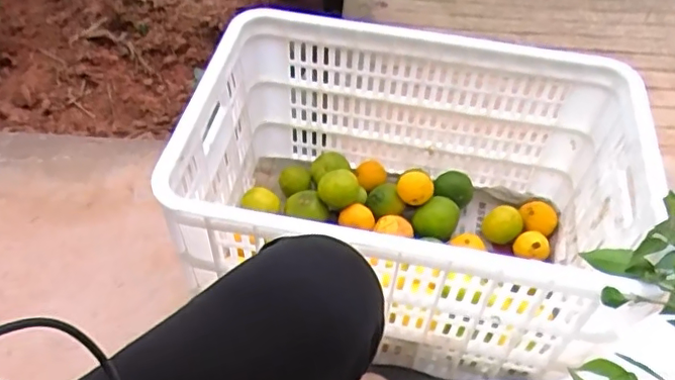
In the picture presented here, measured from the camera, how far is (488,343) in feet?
2.344

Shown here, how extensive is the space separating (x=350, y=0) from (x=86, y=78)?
62.7cm

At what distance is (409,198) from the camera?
882mm

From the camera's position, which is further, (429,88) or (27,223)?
(27,223)

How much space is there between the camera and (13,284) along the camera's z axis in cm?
102.8

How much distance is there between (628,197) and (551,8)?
92.4 centimetres

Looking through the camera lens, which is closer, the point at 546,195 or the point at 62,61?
the point at 546,195

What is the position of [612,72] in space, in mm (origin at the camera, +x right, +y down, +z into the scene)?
(362, -155, 760)

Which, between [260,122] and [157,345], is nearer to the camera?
[157,345]

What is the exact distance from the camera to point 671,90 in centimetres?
121.5

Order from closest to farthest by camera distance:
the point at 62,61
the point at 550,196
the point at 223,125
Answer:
the point at 223,125
the point at 550,196
the point at 62,61

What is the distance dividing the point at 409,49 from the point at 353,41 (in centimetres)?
8.0

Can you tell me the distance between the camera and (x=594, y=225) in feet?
2.531

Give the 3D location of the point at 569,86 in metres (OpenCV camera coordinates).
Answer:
(0.319, -0.142, 0.796)

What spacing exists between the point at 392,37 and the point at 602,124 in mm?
312

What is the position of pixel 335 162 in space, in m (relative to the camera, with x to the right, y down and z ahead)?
(-0.002, -0.046, 0.954)

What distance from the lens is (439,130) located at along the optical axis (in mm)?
891

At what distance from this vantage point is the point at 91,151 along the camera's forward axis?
116.4 centimetres

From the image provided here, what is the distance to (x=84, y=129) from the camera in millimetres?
1235

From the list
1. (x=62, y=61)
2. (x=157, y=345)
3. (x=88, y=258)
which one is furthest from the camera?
(x=62, y=61)

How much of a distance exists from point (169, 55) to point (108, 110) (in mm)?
187

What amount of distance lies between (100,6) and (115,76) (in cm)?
28.7

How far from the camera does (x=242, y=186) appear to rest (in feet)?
2.952
